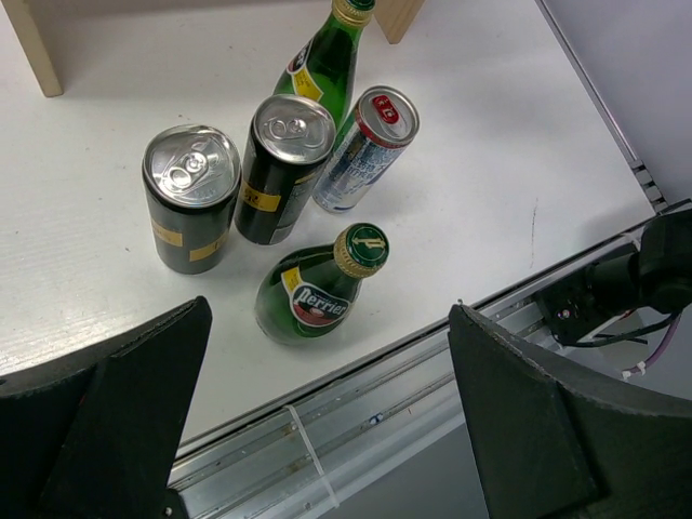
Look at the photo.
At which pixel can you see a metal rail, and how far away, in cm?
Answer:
(357, 422), 37.9 centimeters
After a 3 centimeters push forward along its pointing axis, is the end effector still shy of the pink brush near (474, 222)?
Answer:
This image doesn't seem to have a pink brush in it.
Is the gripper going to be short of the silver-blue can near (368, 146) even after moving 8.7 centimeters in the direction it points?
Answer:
Yes
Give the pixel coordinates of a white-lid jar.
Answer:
No white-lid jar in view, so I can't say.
